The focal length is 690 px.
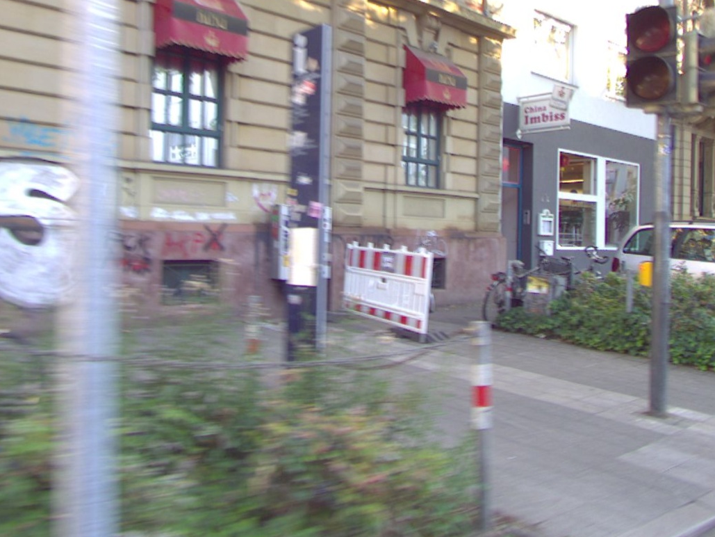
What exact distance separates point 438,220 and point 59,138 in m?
6.84

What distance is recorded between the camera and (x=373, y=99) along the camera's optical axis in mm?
11234

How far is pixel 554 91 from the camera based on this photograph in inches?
548

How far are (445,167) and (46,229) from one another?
7.37 metres

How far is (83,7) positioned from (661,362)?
24.0ft

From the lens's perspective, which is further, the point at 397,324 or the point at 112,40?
the point at 397,324

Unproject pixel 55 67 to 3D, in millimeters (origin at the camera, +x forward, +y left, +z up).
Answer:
(7562, 3469, 2208)

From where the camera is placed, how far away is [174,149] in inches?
346

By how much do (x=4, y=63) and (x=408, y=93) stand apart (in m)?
6.57

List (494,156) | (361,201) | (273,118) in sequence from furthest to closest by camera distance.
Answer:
(494,156) → (361,201) → (273,118)

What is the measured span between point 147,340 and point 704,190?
20.0 meters

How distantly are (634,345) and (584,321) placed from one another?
73cm

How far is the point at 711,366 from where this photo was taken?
25.4ft

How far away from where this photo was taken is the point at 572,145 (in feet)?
52.3

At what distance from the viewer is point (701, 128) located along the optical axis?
20.8 meters

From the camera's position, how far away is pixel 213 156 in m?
9.25

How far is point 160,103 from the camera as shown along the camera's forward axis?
860 cm

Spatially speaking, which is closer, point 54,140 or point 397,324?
point 54,140

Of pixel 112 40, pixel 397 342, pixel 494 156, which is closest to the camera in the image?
pixel 112 40

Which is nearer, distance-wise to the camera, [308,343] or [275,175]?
[308,343]

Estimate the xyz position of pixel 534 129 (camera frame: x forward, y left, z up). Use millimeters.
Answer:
(14775, -3694, 2810)

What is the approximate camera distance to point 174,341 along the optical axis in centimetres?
744

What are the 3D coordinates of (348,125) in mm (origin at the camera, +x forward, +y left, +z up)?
(10637, 158, 2130)
